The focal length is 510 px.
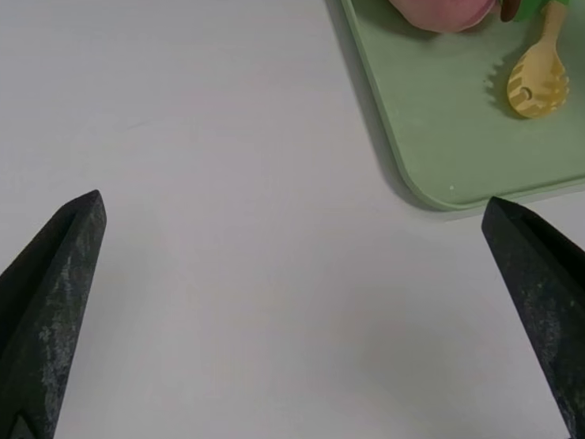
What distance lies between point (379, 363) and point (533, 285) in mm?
191

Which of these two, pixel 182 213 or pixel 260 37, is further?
pixel 260 37

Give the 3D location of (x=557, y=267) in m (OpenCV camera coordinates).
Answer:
(0.051, 0.009, 0.102)

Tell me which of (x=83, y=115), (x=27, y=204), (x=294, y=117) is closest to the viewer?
(x=27, y=204)

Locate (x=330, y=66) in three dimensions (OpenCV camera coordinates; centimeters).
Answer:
(2.4, -9.9, 33.6)

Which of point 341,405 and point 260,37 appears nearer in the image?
point 341,405

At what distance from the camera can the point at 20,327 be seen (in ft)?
0.26

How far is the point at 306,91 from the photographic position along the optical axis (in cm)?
32.6

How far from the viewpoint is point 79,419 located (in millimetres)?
244

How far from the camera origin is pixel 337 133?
0.32 m

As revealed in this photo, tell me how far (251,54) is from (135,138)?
0.09 meters

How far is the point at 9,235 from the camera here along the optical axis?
259mm

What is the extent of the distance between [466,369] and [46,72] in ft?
0.98

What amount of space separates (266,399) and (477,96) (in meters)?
0.24

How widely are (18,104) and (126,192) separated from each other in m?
0.08

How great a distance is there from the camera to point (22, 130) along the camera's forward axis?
10.89 inches

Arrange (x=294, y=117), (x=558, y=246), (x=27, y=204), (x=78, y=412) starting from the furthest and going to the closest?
(x=294, y=117) → (x=27, y=204) → (x=78, y=412) → (x=558, y=246)

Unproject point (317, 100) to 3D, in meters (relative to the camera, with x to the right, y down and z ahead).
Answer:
(0.015, -0.076, 0.326)

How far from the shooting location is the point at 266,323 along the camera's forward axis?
0.28 m

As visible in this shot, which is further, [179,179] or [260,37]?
[260,37]

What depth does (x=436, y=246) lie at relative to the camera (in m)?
0.32

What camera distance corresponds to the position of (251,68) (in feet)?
1.05

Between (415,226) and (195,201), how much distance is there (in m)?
0.13
